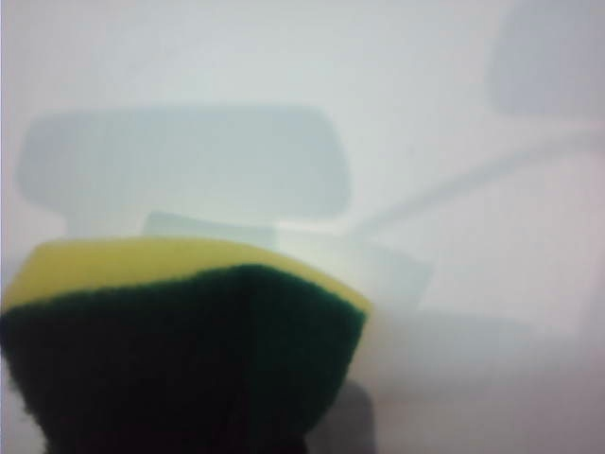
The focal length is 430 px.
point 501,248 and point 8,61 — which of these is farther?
point 8,61

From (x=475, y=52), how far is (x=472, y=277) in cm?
4.8

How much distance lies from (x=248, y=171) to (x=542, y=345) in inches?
3.00

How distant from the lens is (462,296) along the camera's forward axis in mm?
95

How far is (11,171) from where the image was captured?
0.12 metres

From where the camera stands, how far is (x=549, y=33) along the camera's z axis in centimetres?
8.8

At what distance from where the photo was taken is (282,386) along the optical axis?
83 millimetres

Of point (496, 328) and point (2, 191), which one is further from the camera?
point (2, 191)

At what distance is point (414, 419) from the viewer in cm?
9.9

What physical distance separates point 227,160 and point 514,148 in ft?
0.21

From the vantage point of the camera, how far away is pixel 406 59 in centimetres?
9.4

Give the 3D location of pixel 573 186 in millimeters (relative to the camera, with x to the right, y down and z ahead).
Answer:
(54, -8, 89)

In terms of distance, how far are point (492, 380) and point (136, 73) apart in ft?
0.36

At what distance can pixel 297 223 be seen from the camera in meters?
0.10

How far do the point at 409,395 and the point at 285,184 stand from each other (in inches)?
2.21

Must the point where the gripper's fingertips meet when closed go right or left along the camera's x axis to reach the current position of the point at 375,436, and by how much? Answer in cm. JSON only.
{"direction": "right", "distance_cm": 2.4}

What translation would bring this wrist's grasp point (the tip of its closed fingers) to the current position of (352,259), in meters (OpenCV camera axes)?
(0.019, -0.029, 0.004)

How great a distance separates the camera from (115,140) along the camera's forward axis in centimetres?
11.0

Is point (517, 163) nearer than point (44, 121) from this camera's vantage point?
Yes

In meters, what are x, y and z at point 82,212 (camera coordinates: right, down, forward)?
(-0.059, -0.003, 0.114)

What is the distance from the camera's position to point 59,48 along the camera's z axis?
0.11m

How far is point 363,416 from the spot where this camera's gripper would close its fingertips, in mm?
22

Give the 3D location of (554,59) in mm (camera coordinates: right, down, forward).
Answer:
(50, -34, 88)

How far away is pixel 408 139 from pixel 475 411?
6.3 centimetres
